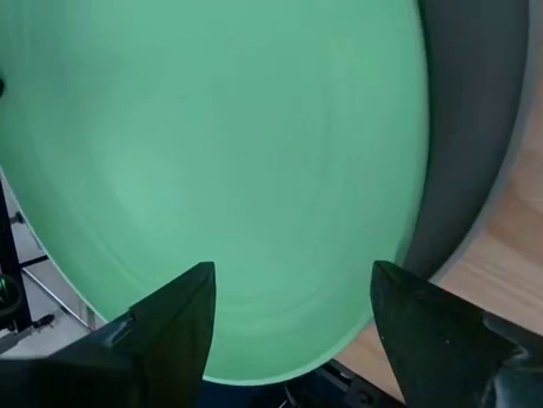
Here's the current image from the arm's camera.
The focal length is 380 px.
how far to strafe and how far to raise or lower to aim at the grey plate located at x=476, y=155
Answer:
66 mm right and 27 mm up
